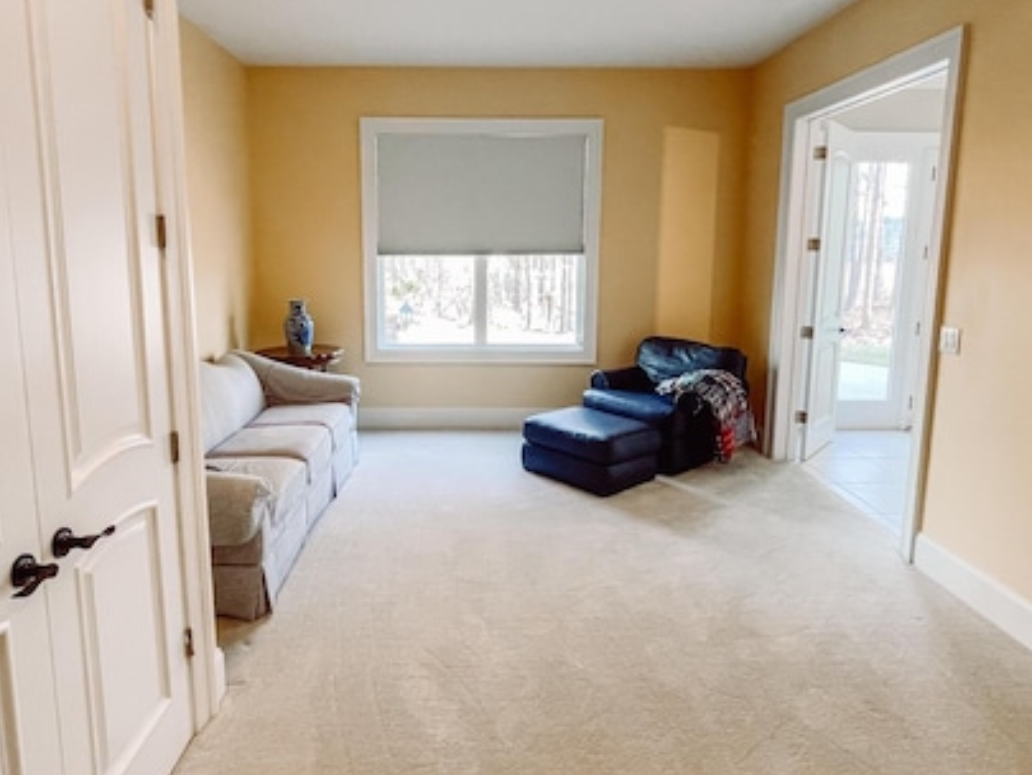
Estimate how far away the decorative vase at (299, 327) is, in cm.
498.4
